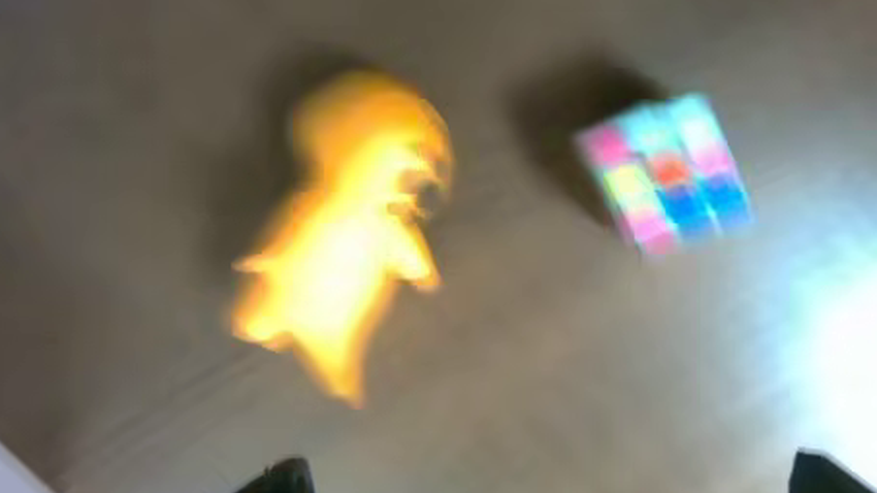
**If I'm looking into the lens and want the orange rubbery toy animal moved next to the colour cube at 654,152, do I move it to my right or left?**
left

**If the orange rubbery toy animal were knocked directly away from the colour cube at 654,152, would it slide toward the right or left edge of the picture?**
left

